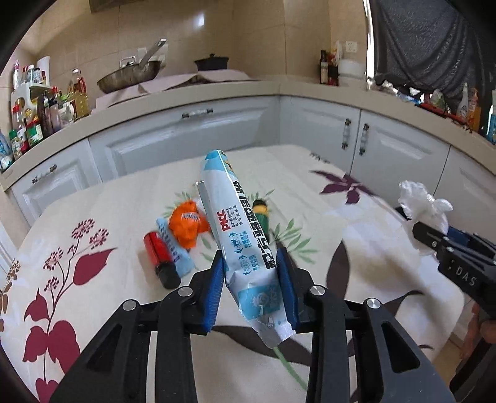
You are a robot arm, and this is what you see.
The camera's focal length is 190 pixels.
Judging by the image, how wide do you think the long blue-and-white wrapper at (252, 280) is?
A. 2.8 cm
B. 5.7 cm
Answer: A.
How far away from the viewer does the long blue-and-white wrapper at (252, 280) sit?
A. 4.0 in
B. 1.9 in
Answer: A.
